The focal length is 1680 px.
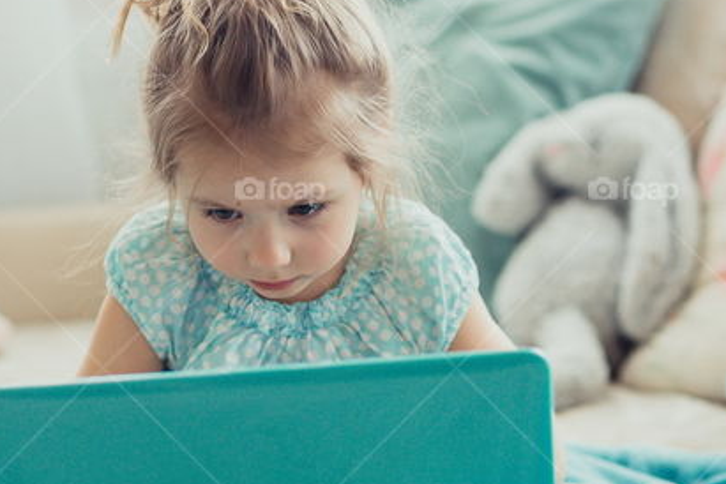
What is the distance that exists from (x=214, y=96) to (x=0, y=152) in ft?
4.41

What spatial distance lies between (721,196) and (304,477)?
47.3 inches

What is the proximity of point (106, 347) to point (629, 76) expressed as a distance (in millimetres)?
1077

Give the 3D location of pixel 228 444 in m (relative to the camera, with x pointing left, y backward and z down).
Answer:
(0.08, -0.98, 0.12)

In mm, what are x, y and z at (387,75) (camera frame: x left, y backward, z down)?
(-20, -1358, -135)

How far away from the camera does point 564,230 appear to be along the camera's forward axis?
6.79 feet

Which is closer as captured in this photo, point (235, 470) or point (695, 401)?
point (235, 470)

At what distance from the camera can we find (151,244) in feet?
4.64

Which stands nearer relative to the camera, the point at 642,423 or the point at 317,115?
the point at 317,115

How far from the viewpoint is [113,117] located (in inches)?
100

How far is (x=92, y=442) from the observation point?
0.98 m

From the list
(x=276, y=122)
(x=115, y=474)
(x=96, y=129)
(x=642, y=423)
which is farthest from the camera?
(x=96, y=129)

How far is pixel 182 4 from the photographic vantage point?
4.29ft

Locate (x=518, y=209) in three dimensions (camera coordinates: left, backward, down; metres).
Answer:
(-0.19, -2.09, -0.04)

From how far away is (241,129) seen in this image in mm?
1271

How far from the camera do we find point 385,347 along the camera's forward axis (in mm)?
1407

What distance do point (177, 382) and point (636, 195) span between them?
1.18m

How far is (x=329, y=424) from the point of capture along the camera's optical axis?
989 mm

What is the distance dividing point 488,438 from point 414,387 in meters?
0.06

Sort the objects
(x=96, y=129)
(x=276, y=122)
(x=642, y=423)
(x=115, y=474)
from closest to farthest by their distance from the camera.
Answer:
1. (x=115, y=474)
2. (x=276, y=122)
3. (x=642, y=423)
4. (x=96, y=129)

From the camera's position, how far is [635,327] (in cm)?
203

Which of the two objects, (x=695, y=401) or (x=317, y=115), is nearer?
(x=317, y=115)

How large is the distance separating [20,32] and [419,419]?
66.5 inches
